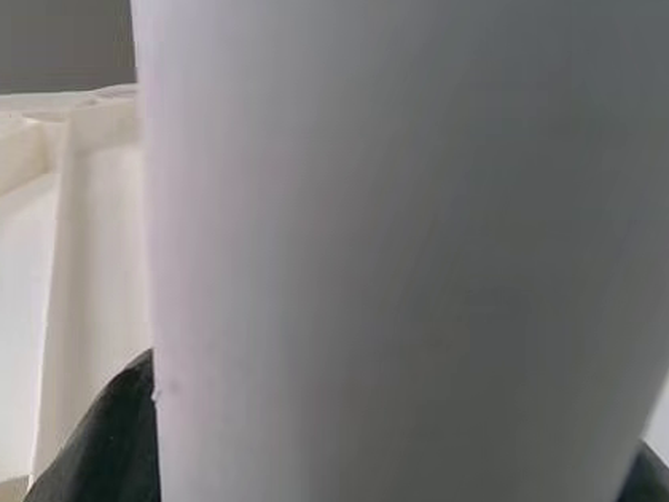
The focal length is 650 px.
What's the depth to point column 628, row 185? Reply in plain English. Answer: From the viewpoint of this photo, point column 628, row 185 is 49mm away.
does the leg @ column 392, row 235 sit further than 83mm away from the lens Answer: no
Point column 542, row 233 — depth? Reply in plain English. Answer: In this image, the depth of point column 542, row 233 is roughly 49mm.
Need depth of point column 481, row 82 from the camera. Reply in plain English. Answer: The distance from the camera to point column 481, row 82 is 44mm.
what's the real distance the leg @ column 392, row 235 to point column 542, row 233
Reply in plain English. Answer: The actual distance between the leg @ column 392, row 235 and point column 542, row 233 is close to 11mm.
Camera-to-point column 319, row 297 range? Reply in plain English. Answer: Along the camera's viewing axis, point column 319, row 297 is 50mm out.
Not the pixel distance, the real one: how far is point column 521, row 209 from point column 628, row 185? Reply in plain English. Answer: The real-world distance between point column 521, row 209 and point column 628, row 185 is approximately 8mm.
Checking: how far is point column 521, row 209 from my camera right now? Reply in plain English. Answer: The z-distance from the camera to point column 521, row 209 is 48mm.
